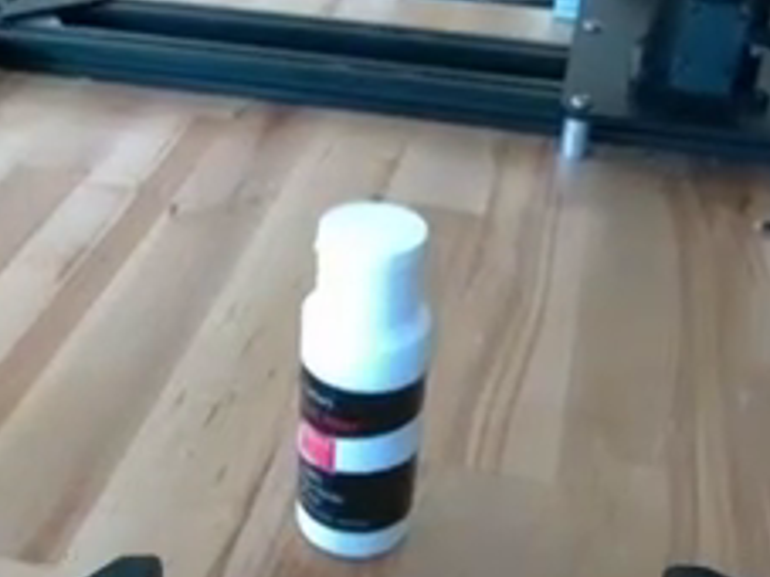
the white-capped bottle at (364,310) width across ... 3.0 centimeters
